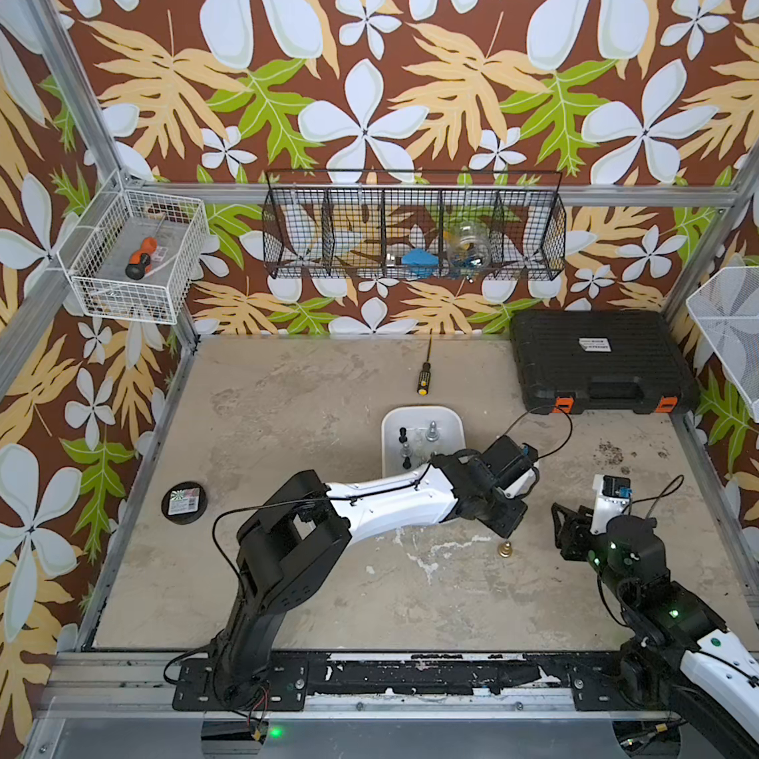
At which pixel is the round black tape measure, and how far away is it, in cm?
(182, 501), 93.2 cm
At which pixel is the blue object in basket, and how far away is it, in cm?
(422, 262), 96.5 cm
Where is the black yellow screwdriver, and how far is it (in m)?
(424, 388), 1.111 m
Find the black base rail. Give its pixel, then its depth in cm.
(586, 688), 75.3 cm
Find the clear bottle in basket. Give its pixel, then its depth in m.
(468, 251), 0.987 m
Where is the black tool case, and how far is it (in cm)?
(580, 362), 111.1 cm
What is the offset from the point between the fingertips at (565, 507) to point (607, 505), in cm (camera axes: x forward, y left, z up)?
-10.4, -2.8, 2.9
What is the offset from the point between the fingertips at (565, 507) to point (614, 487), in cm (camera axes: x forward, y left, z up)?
-12.3, -3.2, 5.9
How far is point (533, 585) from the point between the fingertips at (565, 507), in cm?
15.1
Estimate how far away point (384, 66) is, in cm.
79.4
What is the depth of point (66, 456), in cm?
80.9
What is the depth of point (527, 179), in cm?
94.5
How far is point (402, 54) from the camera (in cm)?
77.8
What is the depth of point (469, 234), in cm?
94.2
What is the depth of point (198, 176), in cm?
94.4
